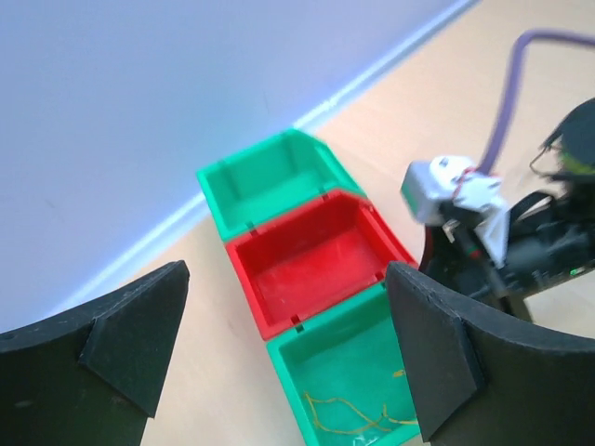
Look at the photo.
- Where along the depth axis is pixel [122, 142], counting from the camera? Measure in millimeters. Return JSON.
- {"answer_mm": 422}
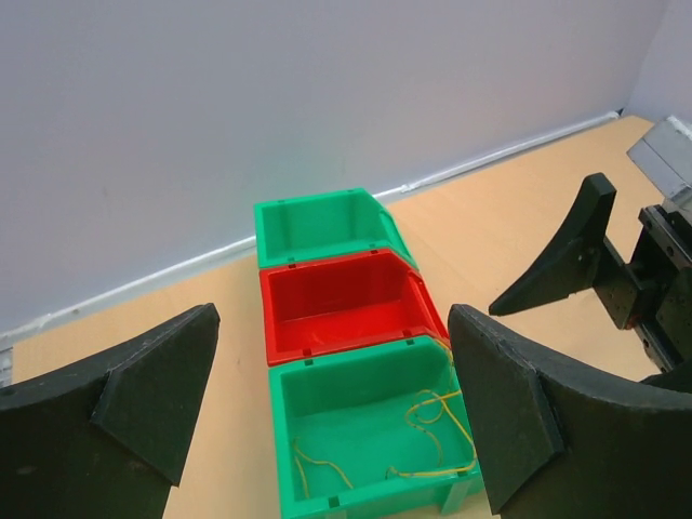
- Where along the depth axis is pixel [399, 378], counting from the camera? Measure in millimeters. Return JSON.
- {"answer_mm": 388}
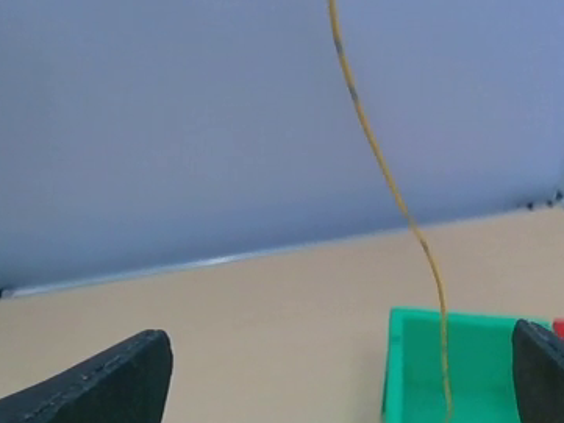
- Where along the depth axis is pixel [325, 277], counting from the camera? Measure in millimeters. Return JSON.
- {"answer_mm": 609}
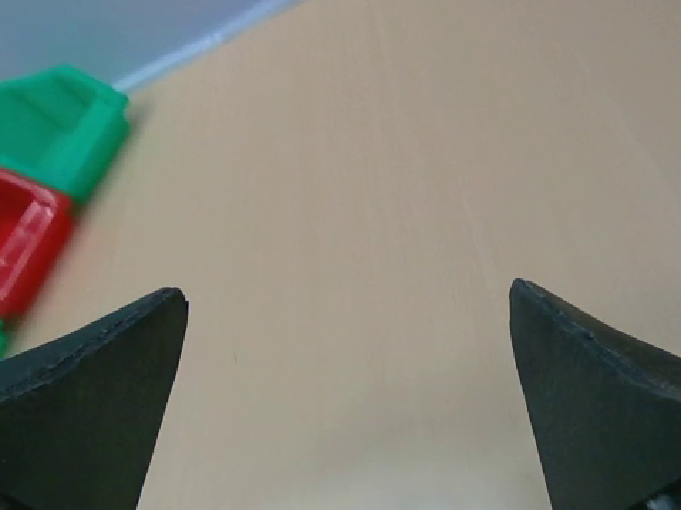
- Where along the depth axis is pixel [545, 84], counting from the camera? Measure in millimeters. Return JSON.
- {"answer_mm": 346}
